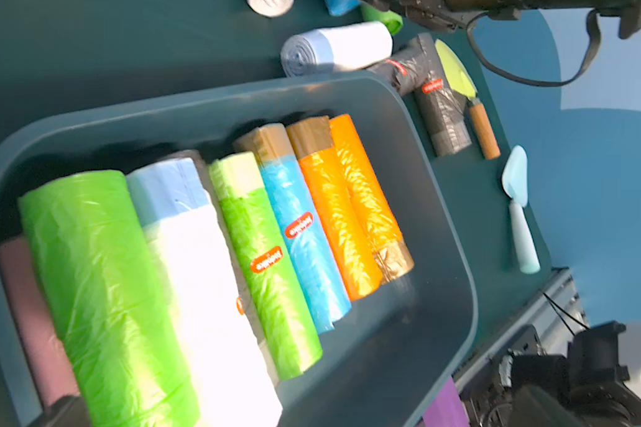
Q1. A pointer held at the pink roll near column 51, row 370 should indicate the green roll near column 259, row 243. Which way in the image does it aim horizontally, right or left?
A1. Right.

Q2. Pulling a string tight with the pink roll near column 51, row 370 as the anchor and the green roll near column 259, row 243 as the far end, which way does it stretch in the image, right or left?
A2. Right.

